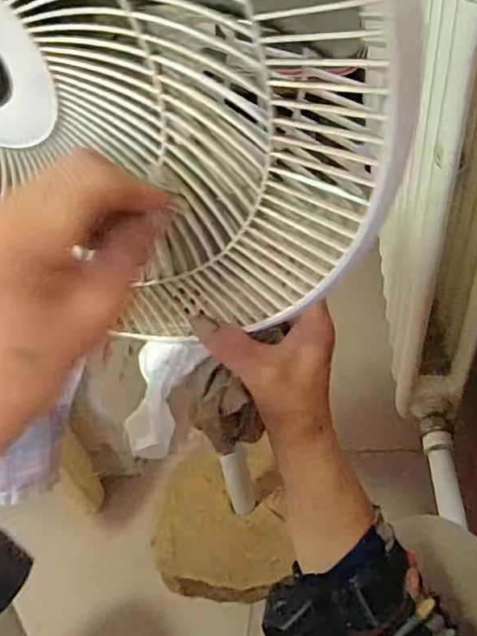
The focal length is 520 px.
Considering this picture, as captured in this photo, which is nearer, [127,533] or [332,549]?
[332,549]

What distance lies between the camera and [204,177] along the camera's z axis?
25.0 centimetres

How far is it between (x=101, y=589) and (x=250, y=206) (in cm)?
92.3

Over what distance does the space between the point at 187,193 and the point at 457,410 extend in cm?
58.3

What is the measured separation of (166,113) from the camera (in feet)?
0.75

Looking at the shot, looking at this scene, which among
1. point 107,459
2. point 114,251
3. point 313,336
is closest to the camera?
point 114,251

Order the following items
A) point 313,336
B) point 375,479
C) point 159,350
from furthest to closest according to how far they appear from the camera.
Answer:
point 375,479
point 159,350
point 313,336

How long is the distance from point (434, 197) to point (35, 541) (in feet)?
2.84

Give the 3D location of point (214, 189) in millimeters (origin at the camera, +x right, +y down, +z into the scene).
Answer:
(-9, -64, 252)

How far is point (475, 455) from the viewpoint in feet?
2.19

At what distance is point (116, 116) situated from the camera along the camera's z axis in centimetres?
24.2

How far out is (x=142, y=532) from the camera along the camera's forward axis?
1024 mm

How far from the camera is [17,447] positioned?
2.681 feet

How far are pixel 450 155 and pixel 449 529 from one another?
36.0 cm

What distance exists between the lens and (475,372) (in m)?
0.63

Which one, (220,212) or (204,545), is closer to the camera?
(220,212)

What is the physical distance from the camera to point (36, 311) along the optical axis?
0.732ft

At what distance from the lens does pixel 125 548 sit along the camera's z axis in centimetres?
102.1

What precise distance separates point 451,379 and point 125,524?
2.089ft

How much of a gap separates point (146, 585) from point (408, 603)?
739 millimetres

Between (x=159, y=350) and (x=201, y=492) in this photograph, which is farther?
(x=201, y=492)

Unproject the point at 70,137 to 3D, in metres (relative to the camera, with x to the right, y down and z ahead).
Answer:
(-0.078, -0.091, 0.267)

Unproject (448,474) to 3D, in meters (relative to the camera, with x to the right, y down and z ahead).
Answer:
(0.279, 0.199, 0.669)
